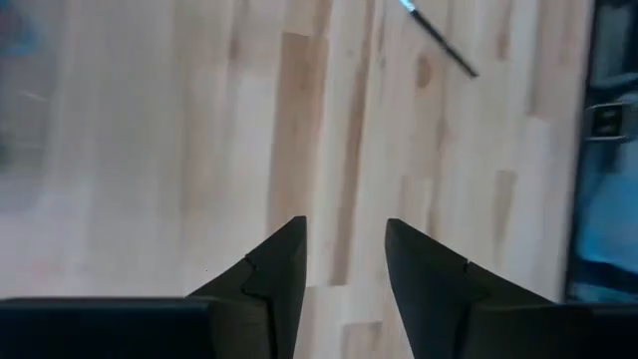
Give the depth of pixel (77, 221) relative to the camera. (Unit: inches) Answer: It's 9.4 inches away.
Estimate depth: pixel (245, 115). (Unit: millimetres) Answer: I'd say 276 millimetres.
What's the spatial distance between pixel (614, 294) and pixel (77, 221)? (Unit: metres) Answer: That's roughly 0.621 metres.
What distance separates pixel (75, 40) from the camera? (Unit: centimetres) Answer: The camera is 23.1 centimetres from pixel (75, 40).
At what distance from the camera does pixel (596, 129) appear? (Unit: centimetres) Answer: Looks like 40.3 centimetres.
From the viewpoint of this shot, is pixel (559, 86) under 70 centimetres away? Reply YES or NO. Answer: YES.
